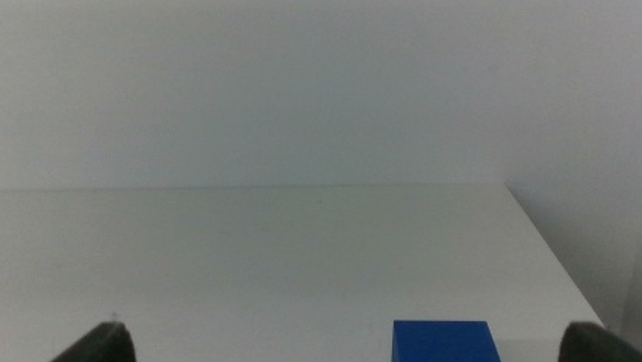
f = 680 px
Question: How far is the spot at pixel 24,224 from where the picture was taken?
A. 36.7 inches
B. 23.0 inches
C. 14.4 inches
Answer: B

Question: How far does the camera sit from the spot at pixel 100,74?
A. 5.5 inches
B. 9.0 inches
C. 24.3 inches
D. 14.8 inches
Answer: C

Question: In terms of depth, which comes first from the camera: the spot at pixel 573,67 or the spot at pixel 132,287?
A. the spot at pixel 132,287
B. the spot at pixel 573,67
Answer: A

Question: Is the spot at pixel 579,274 less than 20 inches from the camera?
A. Yes
B. No
Answer: B

Question: Between the spot at pixel 299,279 and the spot at pixel 112,220, which is nearer the lens?
A. the spot at pixel 299,279
B. the spot at pixel 112,220
Answer: A

Question: Say how far the spot at pixel 24,224 is from the spot at pixel 112,220.
A. 6.2 inches
B. 2.9 inches
Answer: B

